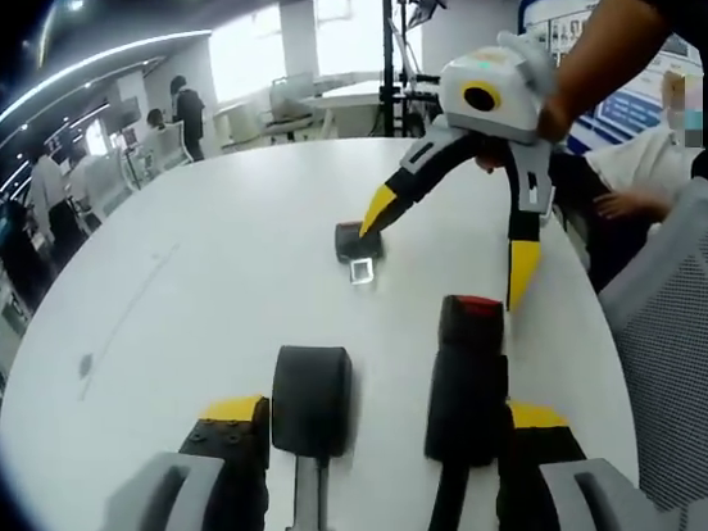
**How far would I have to move to get from the surface at <430, 58> to the surface at <462, 139> in a straight line?
A: 402.3 centimeters B: 990.2 centimeters C: 631.2 centimeters**
A

**For this image, determine the depth of the surface at <584, 413>.
A: 2.9 centimeters B: 12.6 centimeters C: 1.4 centimeters D: 6.1 centimeters**
B

**depth from camera for the surface at <479, 184>
A: 69.0 centimeters B: 119.2 centimeters C: 40.0 centimeters**
C

**Could you work out the distance between the surface at <255, 385> and the surface at <584, 413>?
A: 8.3 centimeters B: 26.0 centimeters C: 14.7 centimeters**
B

**Give me the range from the camera to the surface at <235, 434>.
A: 13.4 centimeters B: 7.3 centimeters**
B

